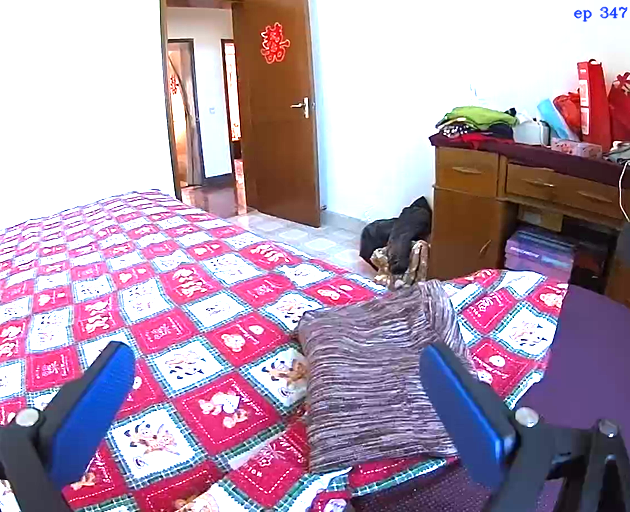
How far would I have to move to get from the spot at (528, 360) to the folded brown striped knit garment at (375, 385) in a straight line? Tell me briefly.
That's roughly 0.229 metres.
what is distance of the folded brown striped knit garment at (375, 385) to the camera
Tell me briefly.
The depth is 0.318 metres.
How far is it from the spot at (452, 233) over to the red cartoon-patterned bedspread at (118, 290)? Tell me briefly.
That's roughly 1.231 metres.
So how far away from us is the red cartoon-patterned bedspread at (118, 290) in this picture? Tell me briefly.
That's 0.602 metres.
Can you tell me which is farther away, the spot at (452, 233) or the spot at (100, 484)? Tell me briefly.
The spot at (452, 233) sits farther back.
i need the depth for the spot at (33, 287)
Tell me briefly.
It's 0.580 metres away.
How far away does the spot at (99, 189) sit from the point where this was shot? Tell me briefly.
Roughly 2.095 metres from the viewpoint.
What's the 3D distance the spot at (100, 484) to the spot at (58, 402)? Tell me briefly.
Best guess: 0.290 metres.
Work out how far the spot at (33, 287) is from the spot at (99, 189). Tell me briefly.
About 1.860 metres apart.
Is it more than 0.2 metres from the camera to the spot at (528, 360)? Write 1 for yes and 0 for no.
1
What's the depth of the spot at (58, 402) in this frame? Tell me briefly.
The spot at (58, 402) sits about 0.066 metres away.
